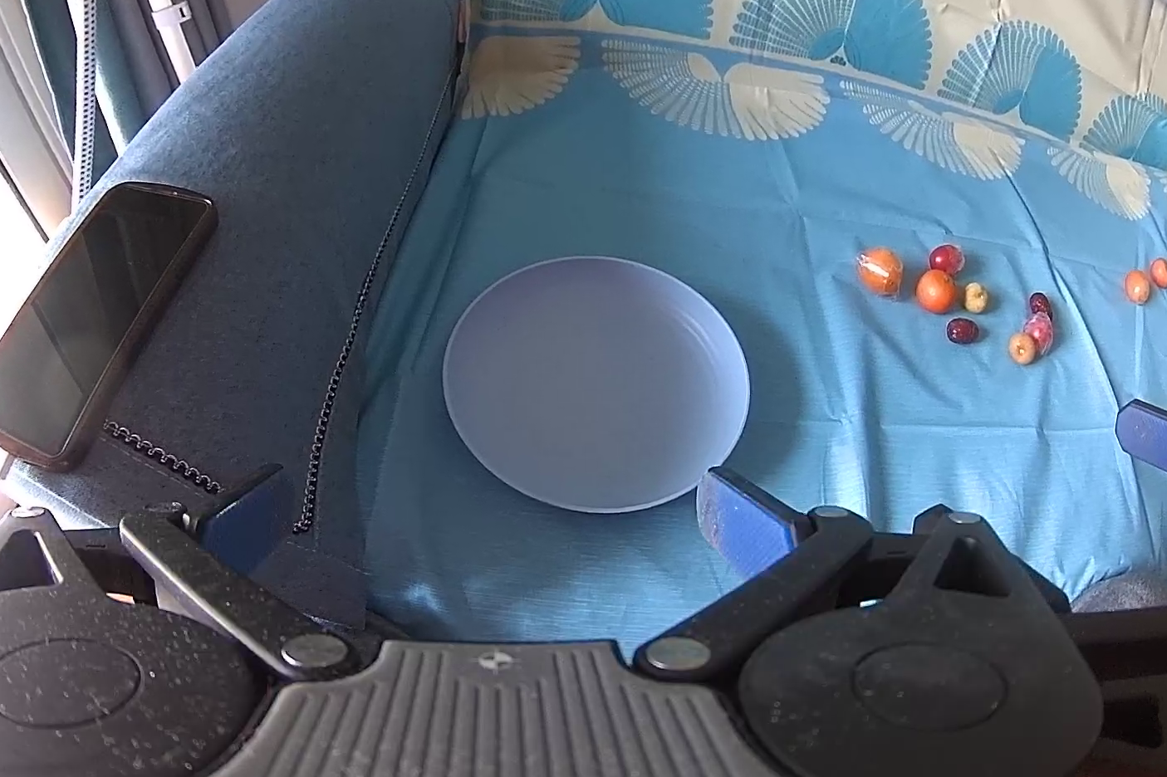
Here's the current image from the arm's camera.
How wide is the pale lavender plate, so I know how far to open the claw?
Answer: 7.9 inches
Calculate the distance from the blue sofa armrest at [286, 183] to the pale lavender plate at [598, 382].
Answer: 9.3 inches
How far would I have to move to get from the patterned cloth at [768, 199] to the black phone at [91, 320] in a straight line?
Answer: 21.1 inches
From the camera's point of view, is the blue sofa armrest or the pale lavender plate farther away?
Answer: the pale lavender plate
